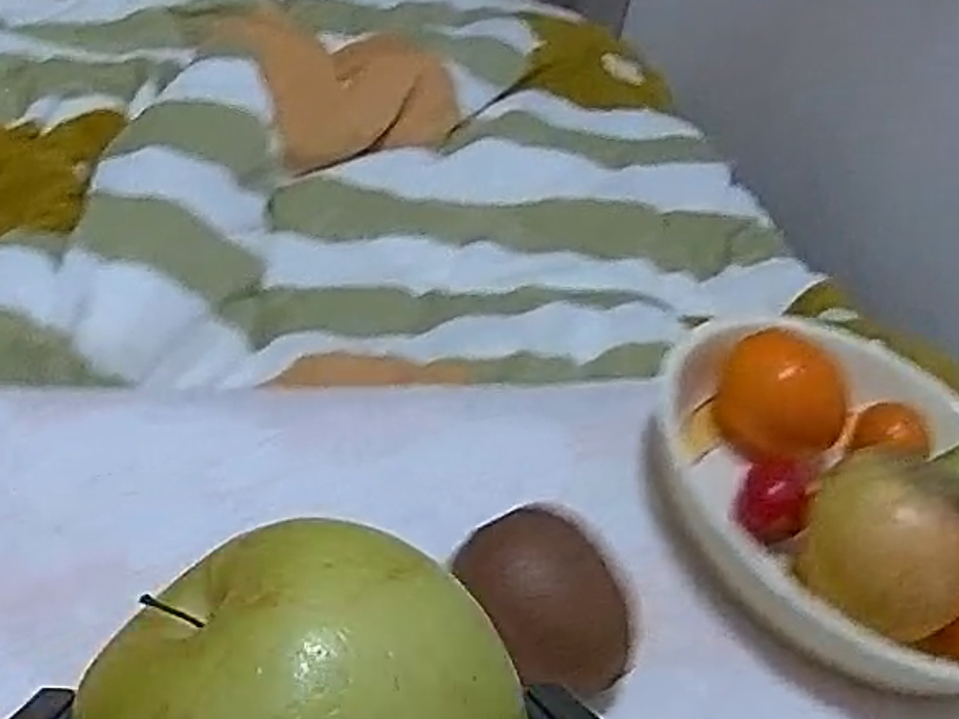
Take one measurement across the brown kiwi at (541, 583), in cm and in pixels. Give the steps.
True span ≈ 6.1 cm
Edges: (500, 518), (608, 686)
Span in pixels = √((608 - 500)² + (686 - 518)²) = 200 px
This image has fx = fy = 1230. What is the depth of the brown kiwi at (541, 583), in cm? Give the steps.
Depth = focal length · true span / span in pixels = 1230 · 6.1 / 200 = 37.5 cm
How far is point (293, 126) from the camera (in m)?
0.937
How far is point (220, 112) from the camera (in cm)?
87.9
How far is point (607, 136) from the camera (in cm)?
108.8
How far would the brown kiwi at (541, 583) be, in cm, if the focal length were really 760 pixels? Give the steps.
Depth = focal length · true span / span in pixels = 760 · 6.1 / 200 = 23.2 cm
